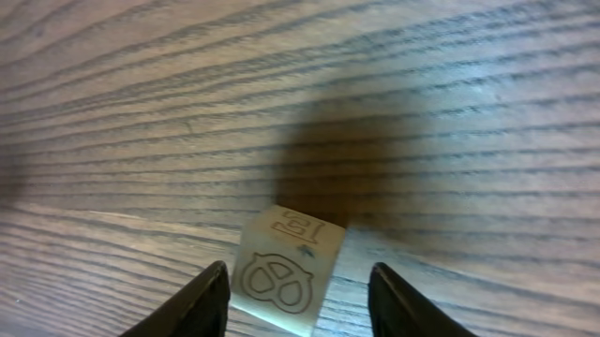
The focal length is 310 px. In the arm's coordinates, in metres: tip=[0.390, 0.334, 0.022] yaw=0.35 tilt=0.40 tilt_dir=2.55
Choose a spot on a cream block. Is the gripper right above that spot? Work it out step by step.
Cream block: at (285, 271)
Going straight down, the gripper lands at: (296, 278)
Offset right in the image ≈ -0.002 m
Offset up in the image ≈ 0.004 m
Image right, in the arm's axes = (cos(yaw), sin(yaw)) = (cos(0.35), sin(0.35)) = (0.939, 0.343)
Image up, in the arm's axes = (-sin(yaw), cos(yaw)) = (-0.343, 0.939)
Move = offset right · image right + offset up · image up = -0.002 · (0.939, 0.343) + 0.004 · (-0.343, 0.939) = (-0.003, 0.003) m
Target = tip + move = (0.390, 0.334) + (-0.003, 0.003) = (0.387, 0.337) m
Length of the move = √((-0.003)² + 0.003²) = 0.004 m
Lined up (within 0.02 m)? 0.004 < 0.02, so yes
